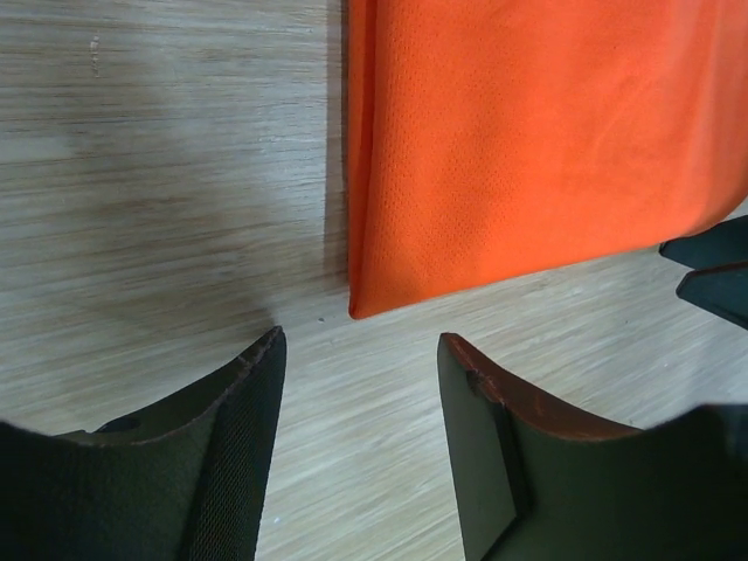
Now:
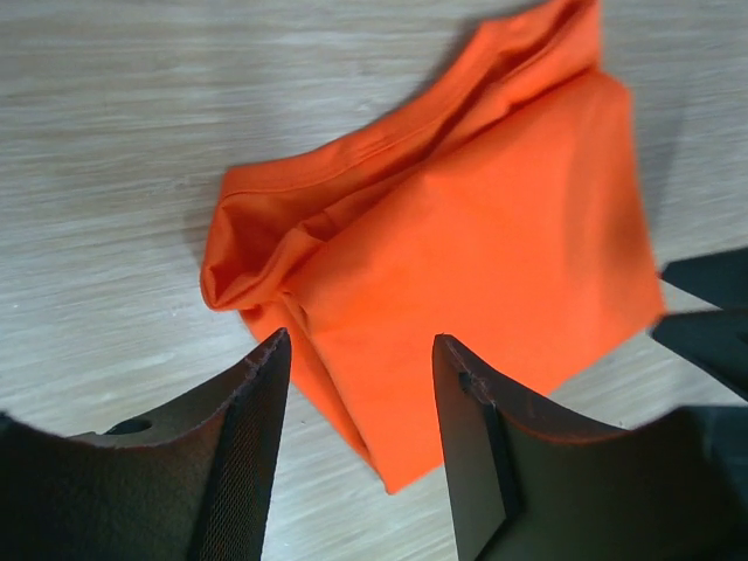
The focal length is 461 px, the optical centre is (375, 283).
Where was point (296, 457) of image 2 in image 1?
[305, 381]
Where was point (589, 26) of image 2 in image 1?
out of view
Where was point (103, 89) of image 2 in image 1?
out of view
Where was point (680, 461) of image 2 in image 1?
on the gripper
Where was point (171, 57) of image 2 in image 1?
out of view
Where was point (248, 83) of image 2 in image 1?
out of view
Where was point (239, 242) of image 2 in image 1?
out of view
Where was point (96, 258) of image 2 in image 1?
out of view
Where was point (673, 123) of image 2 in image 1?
out of view
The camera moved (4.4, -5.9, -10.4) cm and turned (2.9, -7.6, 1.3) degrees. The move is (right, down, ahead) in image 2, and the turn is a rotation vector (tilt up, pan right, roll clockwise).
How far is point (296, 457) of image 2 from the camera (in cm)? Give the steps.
In image 1: (305, 381)
Lens distortion: small
Without the rotation = (305, 381) rotated by (-2.9, 7.6, -1.3) degrees = (369, 405)
Disparity in x = 369 − 296 = 73 px
Pixels from centre = 369 − 375 = -6 px
Depth = (focal length × move right − pixels from centre × move ahead) / disparity = (461 × 4.4 − (-6) × (-10.4)) / 73 = (2028.4 − 62.4) / 73 = 1966 / 73 = 26.9 cm
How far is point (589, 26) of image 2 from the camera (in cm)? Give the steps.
In image 1: out of view, so can't triangulate
Depth by eye ≈ 22.5 cm
